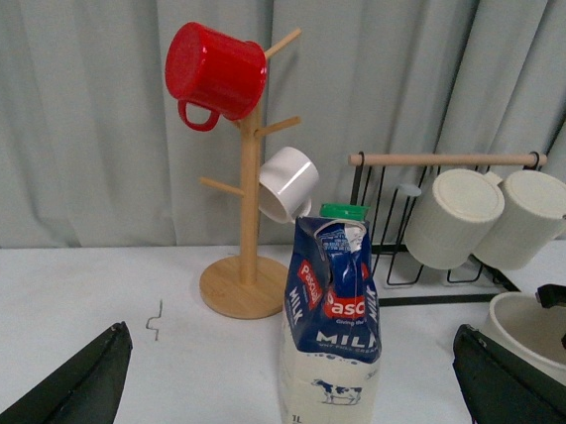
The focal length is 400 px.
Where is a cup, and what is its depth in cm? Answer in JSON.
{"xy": [214, 69], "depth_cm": 32.7}
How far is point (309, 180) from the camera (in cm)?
47.2
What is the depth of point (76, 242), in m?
0.60
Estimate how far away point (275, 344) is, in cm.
44.2
